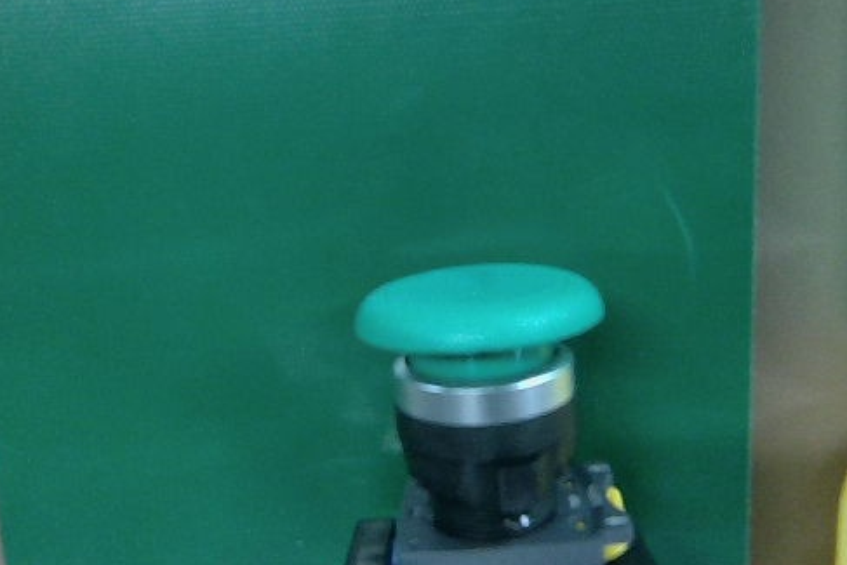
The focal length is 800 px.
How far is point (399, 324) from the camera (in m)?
0.132
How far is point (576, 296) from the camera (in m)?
0.134
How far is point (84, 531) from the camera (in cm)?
15.9
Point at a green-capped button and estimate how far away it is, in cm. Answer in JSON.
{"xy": [479, 322], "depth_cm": 12.7}
